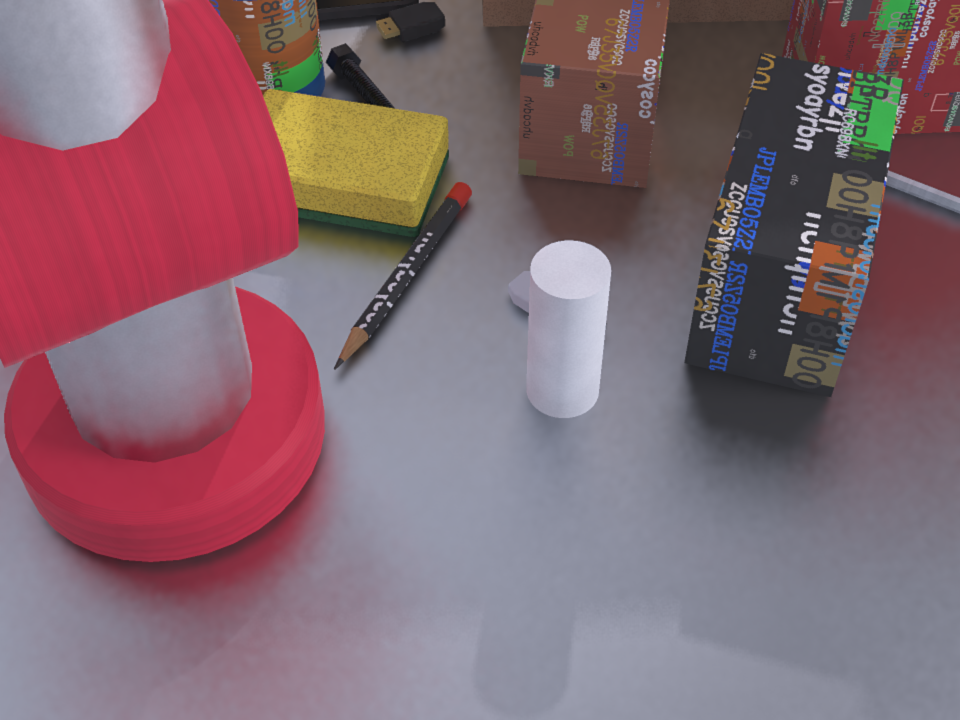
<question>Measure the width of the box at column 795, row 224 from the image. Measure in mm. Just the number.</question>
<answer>66</answer>
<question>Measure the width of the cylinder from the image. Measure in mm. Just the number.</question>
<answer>31</answer>
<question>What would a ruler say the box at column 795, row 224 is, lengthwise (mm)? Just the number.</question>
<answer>151</answer>
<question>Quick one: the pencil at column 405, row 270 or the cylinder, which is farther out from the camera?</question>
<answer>pencil</answer>
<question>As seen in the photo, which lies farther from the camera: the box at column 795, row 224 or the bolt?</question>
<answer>bolt</answer>
